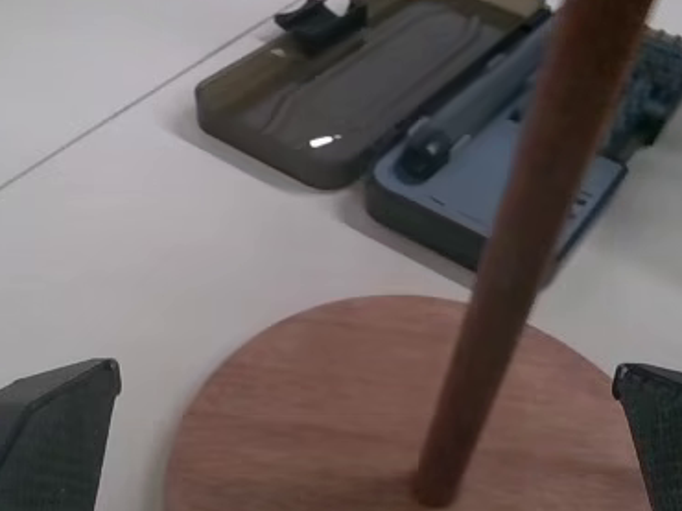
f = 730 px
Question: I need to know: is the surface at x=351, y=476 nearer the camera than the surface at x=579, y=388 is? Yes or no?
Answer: Yes

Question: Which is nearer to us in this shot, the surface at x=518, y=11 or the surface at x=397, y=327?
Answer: The surface at x=397, y=327

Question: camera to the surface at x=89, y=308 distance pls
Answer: 9.3 in

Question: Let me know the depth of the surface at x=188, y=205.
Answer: 11.0 in

